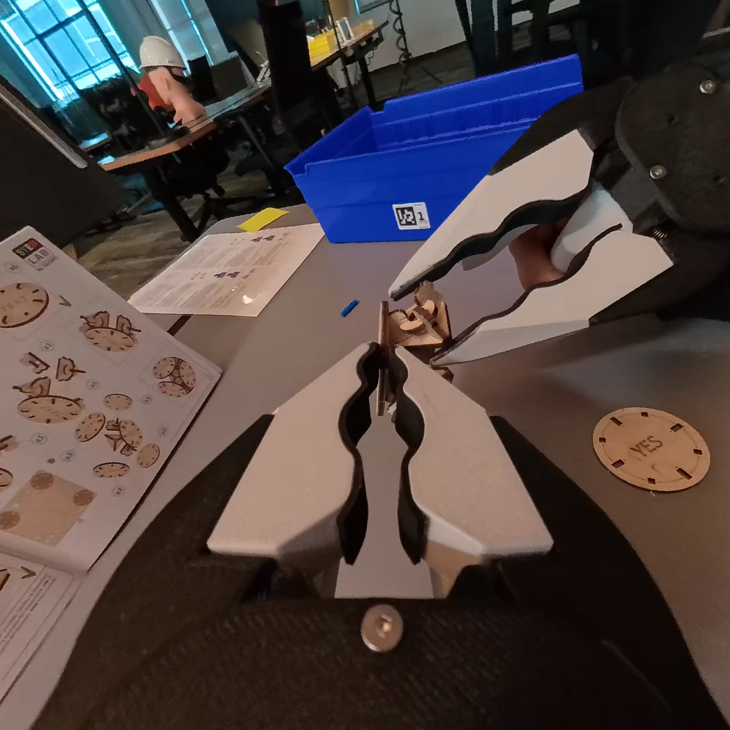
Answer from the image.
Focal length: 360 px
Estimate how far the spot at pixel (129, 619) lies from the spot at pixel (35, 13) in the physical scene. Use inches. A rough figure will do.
321
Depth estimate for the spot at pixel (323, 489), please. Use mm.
75
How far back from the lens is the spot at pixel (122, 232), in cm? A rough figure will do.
396
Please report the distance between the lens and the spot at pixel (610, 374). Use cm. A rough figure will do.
23
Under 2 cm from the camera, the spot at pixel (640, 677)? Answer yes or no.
no
